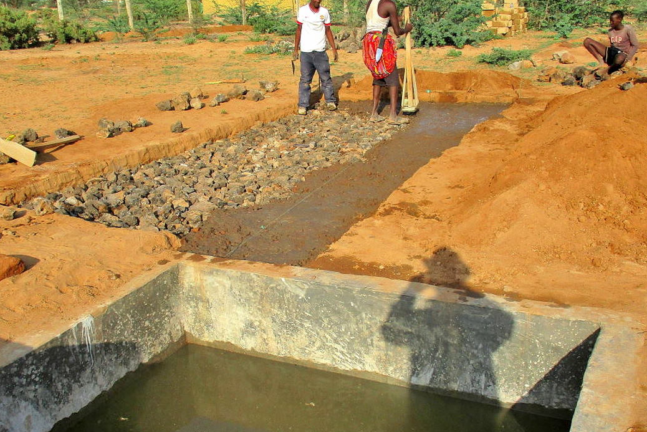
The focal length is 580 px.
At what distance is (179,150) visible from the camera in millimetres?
7157

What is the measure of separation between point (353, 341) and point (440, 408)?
699 millimetres

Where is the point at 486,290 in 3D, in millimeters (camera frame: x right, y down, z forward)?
(1048, 481, 3729)

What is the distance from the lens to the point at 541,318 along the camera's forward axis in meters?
3.29

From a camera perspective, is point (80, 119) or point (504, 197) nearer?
point (504, 197)

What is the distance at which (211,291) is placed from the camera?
422 centimetres

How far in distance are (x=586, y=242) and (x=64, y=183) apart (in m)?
4.77

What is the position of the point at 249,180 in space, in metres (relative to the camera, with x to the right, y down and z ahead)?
(-0.79, -0.38, 6.25)

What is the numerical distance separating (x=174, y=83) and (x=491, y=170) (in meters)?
6.98

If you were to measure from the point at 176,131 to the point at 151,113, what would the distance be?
1.21 meters

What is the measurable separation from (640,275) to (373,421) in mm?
1977

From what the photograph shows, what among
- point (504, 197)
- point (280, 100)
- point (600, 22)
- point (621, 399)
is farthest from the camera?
point (600, 22)

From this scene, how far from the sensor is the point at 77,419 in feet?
12.0

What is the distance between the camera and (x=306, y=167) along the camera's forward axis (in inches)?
263

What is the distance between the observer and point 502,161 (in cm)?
591

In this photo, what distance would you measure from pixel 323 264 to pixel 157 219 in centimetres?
169

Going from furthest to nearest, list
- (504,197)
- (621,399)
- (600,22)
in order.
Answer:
(600,22)
(504,197)
(621,399)

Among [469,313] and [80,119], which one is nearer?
[469,313]

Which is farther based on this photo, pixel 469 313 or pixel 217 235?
pixel 217 235

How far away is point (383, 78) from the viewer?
8.10m

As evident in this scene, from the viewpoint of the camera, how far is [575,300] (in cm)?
352

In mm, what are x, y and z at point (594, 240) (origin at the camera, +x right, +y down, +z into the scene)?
(1920, 177, 4096)

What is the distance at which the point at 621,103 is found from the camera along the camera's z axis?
22.7ft
